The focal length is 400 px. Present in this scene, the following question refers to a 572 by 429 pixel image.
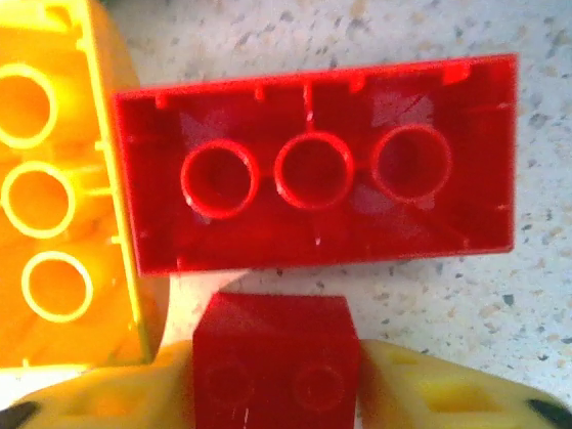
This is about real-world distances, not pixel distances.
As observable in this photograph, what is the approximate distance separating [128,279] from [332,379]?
40 mm

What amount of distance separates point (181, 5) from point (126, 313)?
63 mm

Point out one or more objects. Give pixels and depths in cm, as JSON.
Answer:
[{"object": "long orange brick", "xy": [41, 181], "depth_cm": 7.0}, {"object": "long red brick", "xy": [317, 177], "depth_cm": 7.3}]

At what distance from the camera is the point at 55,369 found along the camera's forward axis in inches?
2.90

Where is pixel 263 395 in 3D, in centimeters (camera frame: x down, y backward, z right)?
(3.3, -7.4, -0.4)

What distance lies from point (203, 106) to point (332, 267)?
0.046 metres

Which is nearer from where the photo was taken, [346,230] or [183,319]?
[346,230]

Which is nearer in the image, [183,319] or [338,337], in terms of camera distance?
[338,337]

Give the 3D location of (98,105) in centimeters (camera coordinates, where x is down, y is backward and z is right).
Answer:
(-1.7, -6.3, -3.0)

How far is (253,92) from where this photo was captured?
6.4 cm

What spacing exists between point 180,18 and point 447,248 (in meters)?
0.070

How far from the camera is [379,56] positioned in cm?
8.3

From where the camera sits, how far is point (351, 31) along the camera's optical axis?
83mm

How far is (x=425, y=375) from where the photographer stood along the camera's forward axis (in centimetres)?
7.2

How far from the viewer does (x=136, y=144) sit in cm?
6.5

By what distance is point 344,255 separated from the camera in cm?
6.9

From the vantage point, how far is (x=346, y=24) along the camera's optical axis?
3.24 inches
